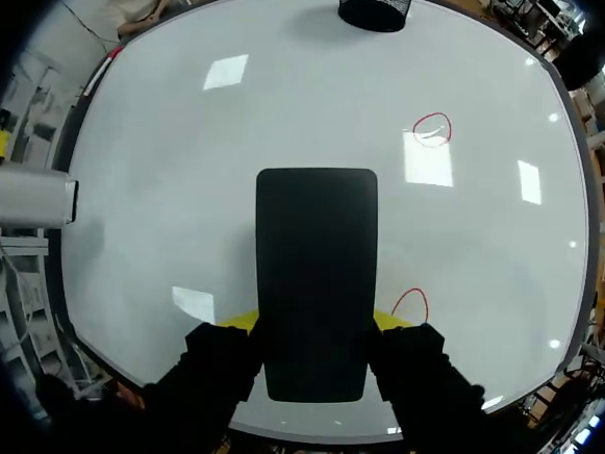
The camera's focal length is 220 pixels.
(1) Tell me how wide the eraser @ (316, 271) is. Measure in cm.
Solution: 4.8
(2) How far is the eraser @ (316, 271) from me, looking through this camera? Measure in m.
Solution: 0.086
